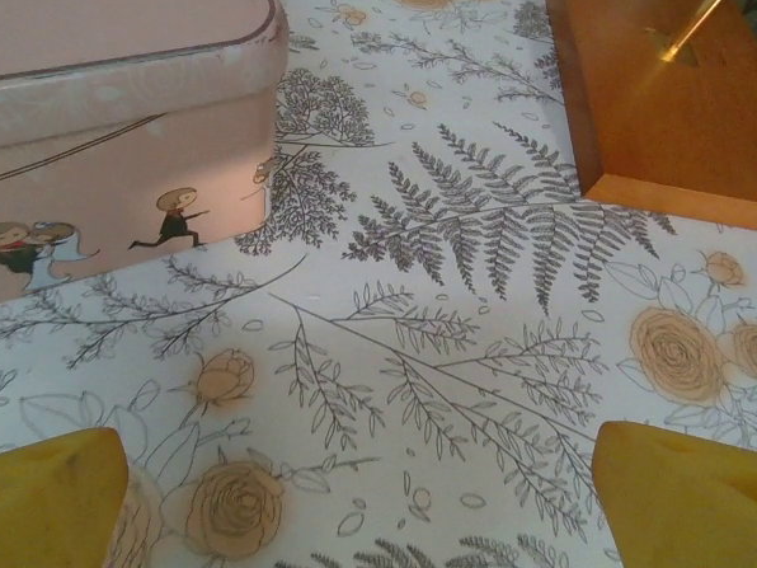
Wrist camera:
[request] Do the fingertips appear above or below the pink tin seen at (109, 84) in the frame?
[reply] below
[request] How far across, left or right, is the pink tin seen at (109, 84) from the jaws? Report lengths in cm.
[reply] left by 5.5cm
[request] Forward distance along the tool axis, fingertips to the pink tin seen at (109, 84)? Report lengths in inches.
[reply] 1.8in
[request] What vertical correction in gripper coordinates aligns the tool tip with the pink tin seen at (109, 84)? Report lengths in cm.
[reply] up by 6.1cm
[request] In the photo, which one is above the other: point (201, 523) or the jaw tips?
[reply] the jaw tips
